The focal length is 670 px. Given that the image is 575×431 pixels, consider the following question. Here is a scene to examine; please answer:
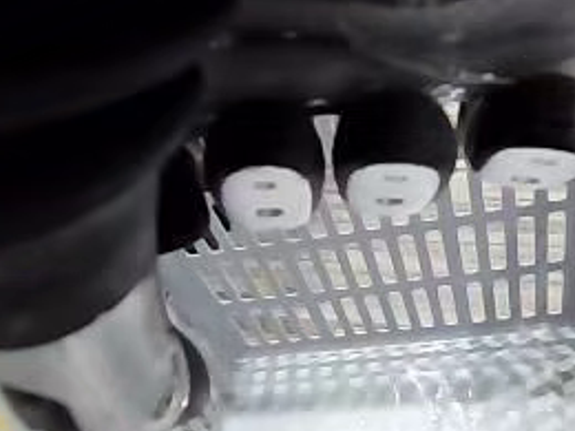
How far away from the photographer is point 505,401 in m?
0.364

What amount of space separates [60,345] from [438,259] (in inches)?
11.64

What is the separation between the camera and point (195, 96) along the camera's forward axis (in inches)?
2.79

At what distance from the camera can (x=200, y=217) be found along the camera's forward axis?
118 millimetres

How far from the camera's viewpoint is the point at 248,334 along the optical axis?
40.5 centimetres

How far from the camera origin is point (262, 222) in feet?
0.366

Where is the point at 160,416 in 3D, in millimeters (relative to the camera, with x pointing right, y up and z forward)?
(-20, -31, 101)

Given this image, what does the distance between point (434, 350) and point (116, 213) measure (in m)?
0.342

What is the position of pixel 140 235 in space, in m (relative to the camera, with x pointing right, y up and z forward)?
(-0.017, -0.002, 0.076)

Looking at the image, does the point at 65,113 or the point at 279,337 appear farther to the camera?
the point at 279,337

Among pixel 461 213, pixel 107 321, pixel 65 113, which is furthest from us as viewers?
pixel 461 213

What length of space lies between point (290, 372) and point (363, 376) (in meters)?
0.044

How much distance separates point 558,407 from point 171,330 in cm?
31.4

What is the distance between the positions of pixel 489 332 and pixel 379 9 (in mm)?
325

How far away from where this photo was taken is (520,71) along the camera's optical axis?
93 millimetres

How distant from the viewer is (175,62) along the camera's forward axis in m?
0.063

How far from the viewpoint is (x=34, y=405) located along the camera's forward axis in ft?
0.290

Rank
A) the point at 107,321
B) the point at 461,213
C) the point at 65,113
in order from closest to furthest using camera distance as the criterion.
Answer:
the point at 65,113 → the point at 107,321 → the point at 461,213

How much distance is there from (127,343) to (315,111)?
0.045 m

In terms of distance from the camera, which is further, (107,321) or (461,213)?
(461,213)

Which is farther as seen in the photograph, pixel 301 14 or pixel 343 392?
pixel 343 392

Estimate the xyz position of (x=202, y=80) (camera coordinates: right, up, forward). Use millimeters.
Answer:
(-9, 15, 72)

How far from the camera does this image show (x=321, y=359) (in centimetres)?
40.1
